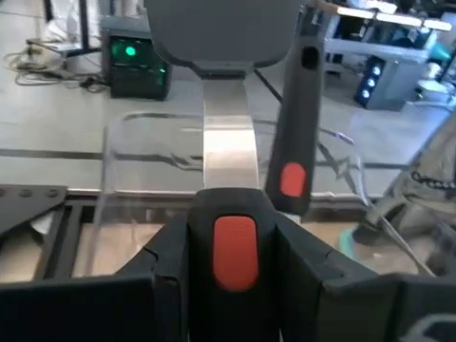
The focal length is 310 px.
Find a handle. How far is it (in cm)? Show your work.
Position in the image: (294, 145)
Opposite edges: (276, 123), (316, 128)
Apparent size = √((316 - 276)² + (128 - 123)²) = 40 px
Actual size ≈ 2.3 cm
Distance = focal length · actual size / apparent size = 310 · 2.3 / 40 = 17.8 cm
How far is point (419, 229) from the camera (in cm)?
19.9
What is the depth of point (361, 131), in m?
2.687
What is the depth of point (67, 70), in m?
2.868
